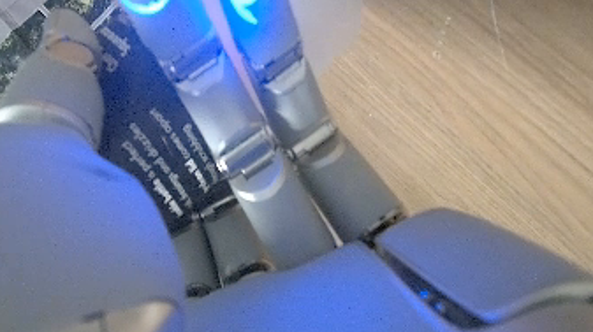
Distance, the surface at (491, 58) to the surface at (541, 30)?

26 millimetres.

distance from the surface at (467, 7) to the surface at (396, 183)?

189 millimetres.

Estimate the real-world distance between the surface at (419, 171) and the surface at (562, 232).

95 millimetres.

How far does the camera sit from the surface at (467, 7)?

190 millimetres.

